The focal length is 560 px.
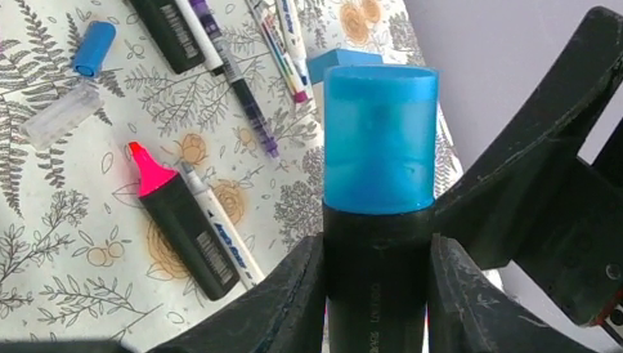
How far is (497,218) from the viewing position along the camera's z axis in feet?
0.598

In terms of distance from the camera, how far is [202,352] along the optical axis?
76 mm

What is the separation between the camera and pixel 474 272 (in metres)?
0.108

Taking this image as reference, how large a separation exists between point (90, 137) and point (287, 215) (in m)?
0.141

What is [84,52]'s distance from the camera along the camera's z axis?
1.006 ft

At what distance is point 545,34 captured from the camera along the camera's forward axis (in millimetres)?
544

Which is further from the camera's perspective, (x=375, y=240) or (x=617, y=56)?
(x=617, y=56)

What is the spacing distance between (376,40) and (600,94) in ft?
1.262

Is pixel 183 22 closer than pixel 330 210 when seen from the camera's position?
No

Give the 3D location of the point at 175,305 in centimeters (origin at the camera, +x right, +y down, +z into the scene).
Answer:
(-7.3, 7.1, 31.7)

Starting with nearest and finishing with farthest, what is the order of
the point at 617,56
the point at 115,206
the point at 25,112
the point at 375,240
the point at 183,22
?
the point at 375,240
the point at 617,56
the point at 25,112
the point at 115,206
the point at 183,22

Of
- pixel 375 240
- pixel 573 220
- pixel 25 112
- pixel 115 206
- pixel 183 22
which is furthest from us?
pixel 183 22

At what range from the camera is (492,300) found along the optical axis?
0.092m

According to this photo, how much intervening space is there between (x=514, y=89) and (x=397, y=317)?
19.71 inches

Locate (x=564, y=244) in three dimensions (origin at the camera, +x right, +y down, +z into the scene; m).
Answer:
(0.094, 0.025, 0.193)

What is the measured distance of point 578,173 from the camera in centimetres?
19.0

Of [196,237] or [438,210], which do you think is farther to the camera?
[196,237]

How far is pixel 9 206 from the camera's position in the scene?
26.9cm

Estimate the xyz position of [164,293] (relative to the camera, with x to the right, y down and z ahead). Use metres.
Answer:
(-0.078, 0.063, 0.314)

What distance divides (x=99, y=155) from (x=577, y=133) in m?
0.237

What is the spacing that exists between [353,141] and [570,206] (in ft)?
0.365

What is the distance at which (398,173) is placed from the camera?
12.5 cm

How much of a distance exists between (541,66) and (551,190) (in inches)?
16.30
